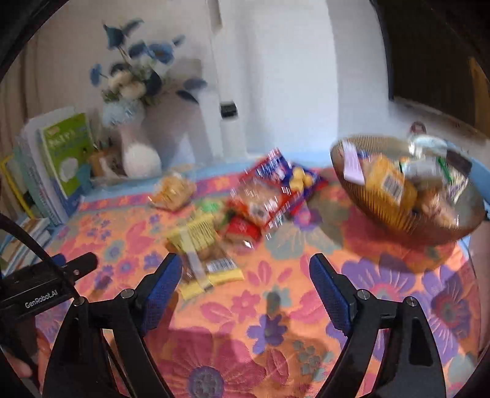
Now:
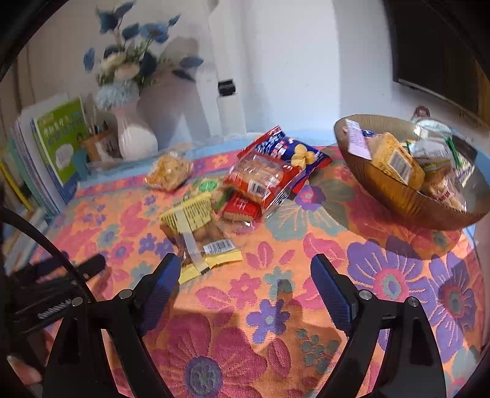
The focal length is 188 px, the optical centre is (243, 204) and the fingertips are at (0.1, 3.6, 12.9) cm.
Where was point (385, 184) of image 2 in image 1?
[378, 204]
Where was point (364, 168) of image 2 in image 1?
[359, 190]
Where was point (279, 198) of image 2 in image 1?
[278, 220]
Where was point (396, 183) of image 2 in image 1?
[389, 203]
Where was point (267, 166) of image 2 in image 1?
[267, 189]
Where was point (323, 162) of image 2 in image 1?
[320, 184]
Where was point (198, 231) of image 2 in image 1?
[202, 251]
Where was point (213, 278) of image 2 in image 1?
[216, 295]
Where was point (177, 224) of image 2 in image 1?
[182, 243]
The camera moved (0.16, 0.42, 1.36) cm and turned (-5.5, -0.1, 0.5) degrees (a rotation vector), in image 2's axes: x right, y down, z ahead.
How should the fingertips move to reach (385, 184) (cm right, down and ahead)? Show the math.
In image 1: (378, 204)
Lens distortion: too large to triangulate
Estimated depth ~ 13.3 cm
Right of the camera ~ 12.8 cm
Down from the camera ~ -1.8 cm
Offset = (right, down, depth) - fingertips = (12.8, -1.8, 13.3) - (0.1, 3.6, 12.9) = (12.7, -5.4, 0.4) cm
Would closing now pinch that exact spot? no
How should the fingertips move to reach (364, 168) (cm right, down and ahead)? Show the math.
In image 1: (359, 190)
Lens distortion: too large to triangulate
Estimated depth ~ 15.0 cm
Right of the camera ~ 11.6 cm
Down from the camera ~ -3.4 cm
Offset = (right, down, depth) - fingertips = (11.6, -3.4, 15.0) - (0.1, 3.6, 12.9) = (11.5, -7.0, 2.1) cm
Would closing now pinch that exact spot? no
